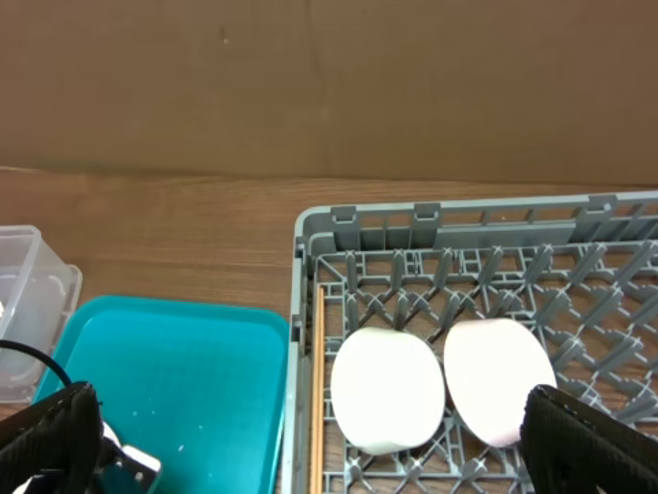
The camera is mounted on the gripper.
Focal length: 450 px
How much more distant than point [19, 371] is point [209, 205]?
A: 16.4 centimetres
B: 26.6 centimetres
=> A: 16.4 centimetres
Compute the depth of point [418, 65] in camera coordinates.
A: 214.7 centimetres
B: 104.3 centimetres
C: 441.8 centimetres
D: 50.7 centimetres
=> D: 50.7 centimetres
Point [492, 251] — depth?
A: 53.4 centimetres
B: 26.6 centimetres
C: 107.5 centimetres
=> A: 53.4 centimetres
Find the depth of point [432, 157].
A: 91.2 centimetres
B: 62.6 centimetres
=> B: 62.6 centimetres
